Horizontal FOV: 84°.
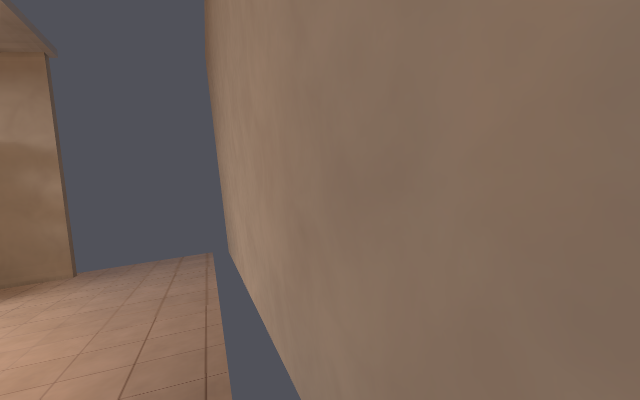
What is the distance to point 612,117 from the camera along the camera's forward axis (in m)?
0.233

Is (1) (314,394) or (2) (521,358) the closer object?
(2) (521,358)

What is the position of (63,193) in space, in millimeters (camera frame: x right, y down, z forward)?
(-3626, -92, 5035)

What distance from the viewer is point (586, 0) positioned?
239mm

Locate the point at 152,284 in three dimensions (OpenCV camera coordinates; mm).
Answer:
(-1834, 925, 3899)

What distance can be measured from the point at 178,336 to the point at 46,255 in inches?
156.99

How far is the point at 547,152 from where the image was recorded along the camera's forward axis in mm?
279

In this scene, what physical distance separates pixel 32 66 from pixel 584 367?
655.0cm

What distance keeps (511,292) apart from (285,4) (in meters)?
0.893

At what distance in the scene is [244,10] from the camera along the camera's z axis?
5.137 feet

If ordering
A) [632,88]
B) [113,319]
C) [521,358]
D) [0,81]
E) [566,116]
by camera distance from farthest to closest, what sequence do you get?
1. [0,81]
2. [113,319]
3. [521,358]
4. [566,116]
5. [632,88]

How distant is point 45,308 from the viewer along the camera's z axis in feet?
11.018

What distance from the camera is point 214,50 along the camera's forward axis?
11.782 ft

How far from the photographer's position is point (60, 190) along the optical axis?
4993mm

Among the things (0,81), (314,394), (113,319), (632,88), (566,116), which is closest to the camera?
(632,88)

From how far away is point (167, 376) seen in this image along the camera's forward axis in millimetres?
1688

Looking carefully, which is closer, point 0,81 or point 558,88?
point 558,88

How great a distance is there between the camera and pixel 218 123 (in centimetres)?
439.7

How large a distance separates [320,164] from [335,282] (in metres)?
0.271

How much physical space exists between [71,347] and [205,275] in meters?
1.846

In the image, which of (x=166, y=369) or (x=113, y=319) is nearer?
(x=166, y=369)

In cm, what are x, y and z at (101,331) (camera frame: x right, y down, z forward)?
(-152.0, 91.5, 247.8)

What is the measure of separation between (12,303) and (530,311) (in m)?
4.962
